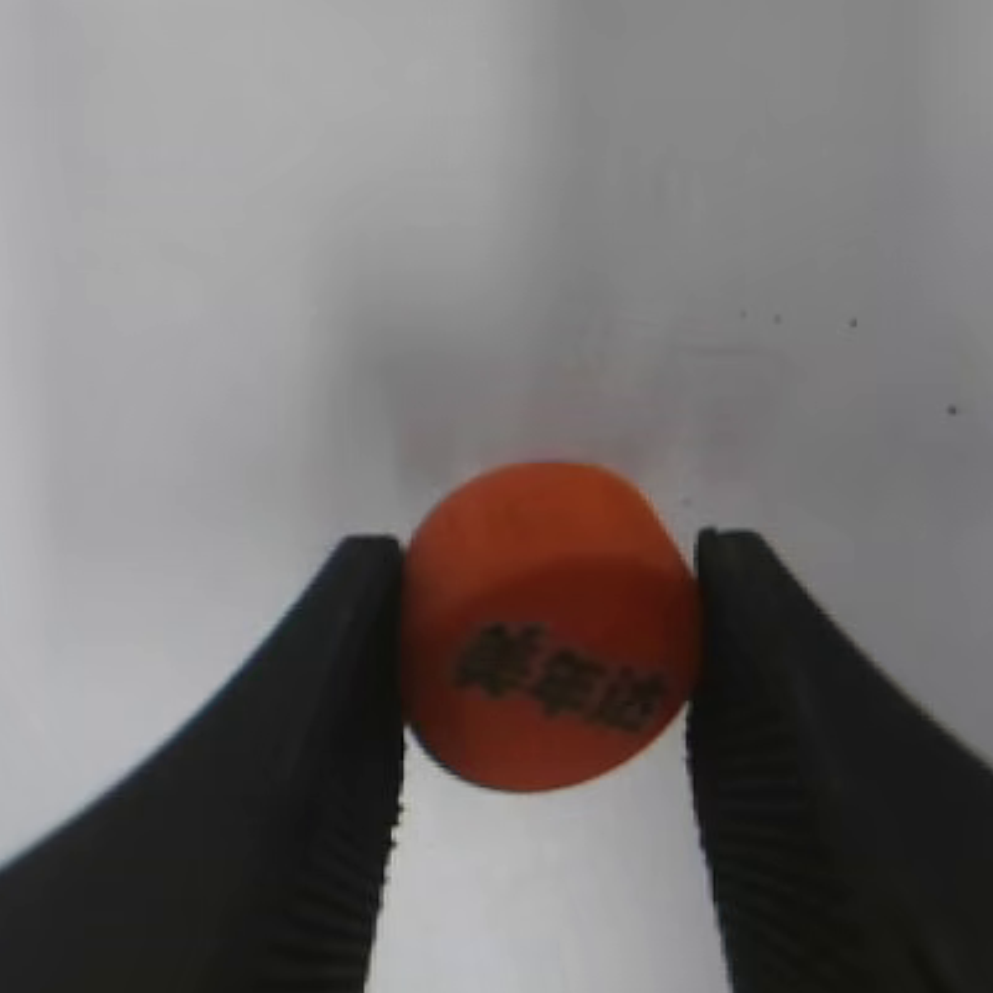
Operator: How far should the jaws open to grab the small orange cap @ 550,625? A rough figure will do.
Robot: I'd estimate 3 cm.
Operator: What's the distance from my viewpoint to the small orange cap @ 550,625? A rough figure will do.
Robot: Maybe 10 cm.
